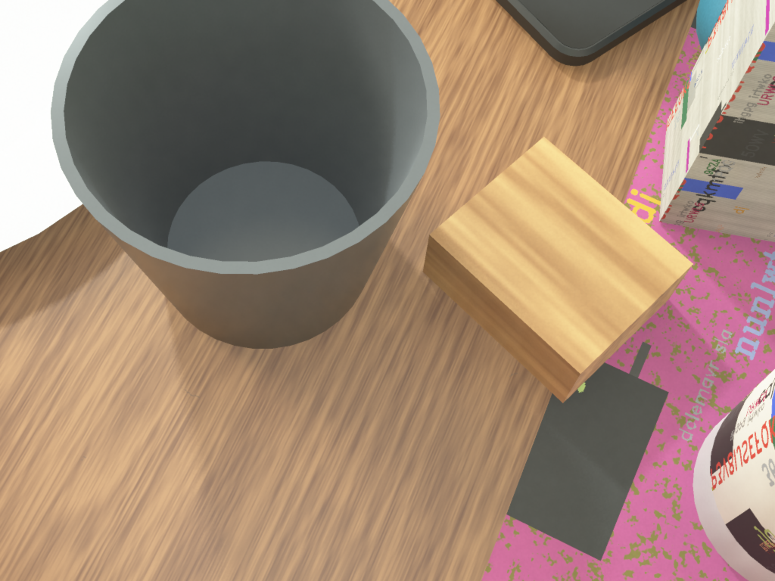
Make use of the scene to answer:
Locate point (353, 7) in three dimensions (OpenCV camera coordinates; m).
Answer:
(-0.008, -0.071, 0.272)

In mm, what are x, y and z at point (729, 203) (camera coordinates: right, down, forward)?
(100, -25, 316)

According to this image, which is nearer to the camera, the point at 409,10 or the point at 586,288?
the point at 586,288

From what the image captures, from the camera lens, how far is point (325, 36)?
285mm

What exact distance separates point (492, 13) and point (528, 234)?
0.324 feet

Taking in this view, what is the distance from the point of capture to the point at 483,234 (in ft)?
0.99

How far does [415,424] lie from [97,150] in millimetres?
113

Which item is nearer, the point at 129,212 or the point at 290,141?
the point at 129,212

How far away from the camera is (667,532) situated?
29.3 cm

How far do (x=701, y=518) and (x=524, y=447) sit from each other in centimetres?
5.1

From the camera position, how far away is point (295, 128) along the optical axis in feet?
1.04

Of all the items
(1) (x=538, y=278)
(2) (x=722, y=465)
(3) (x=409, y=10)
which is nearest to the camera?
(2) (x=722, y=465)

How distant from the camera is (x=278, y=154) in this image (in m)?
0.33

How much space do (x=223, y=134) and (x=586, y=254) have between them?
0.11 metres

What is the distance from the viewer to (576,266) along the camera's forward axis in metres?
0.30

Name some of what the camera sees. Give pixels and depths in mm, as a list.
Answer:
- block (553, 267): 298 mm

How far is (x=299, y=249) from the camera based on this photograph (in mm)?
319

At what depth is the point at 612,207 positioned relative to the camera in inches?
12.08
